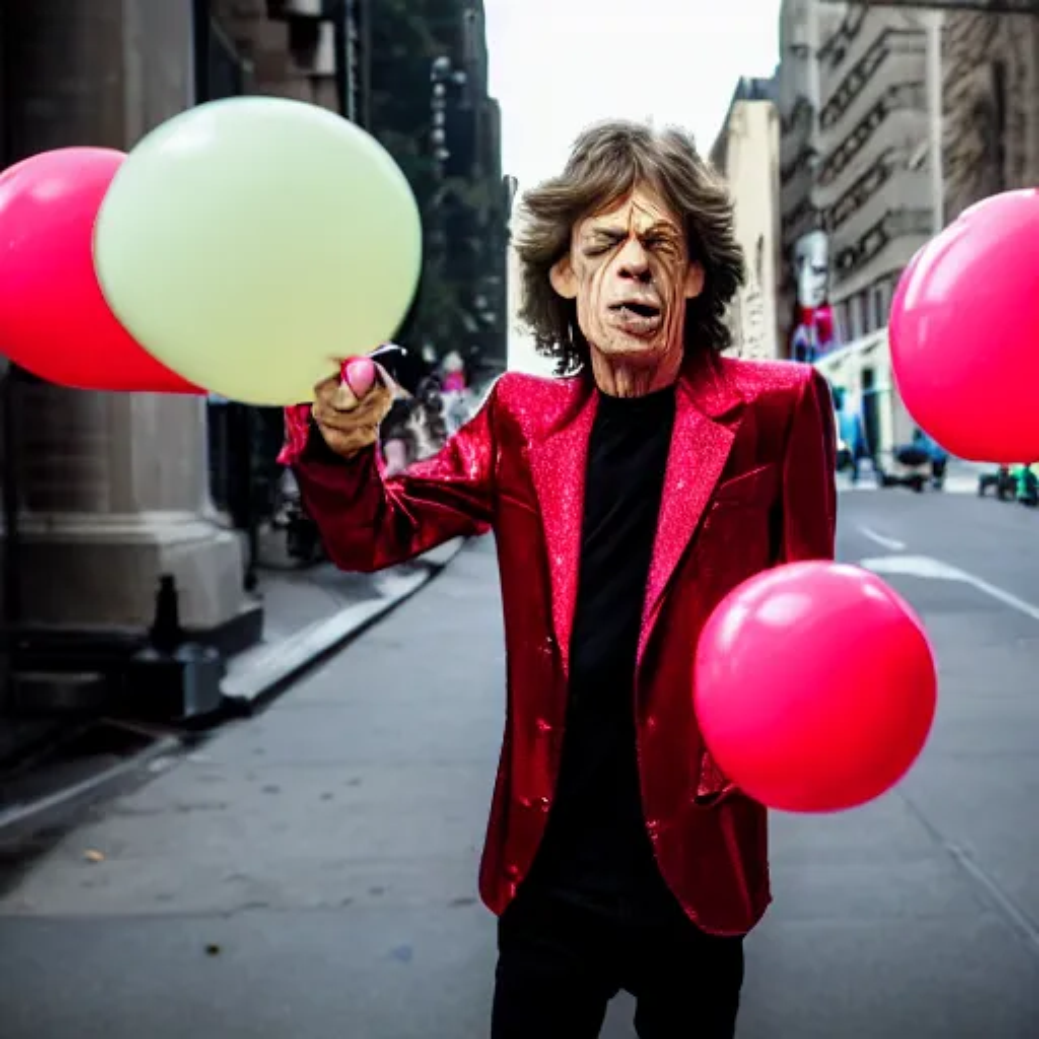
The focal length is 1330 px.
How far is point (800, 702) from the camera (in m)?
1.557
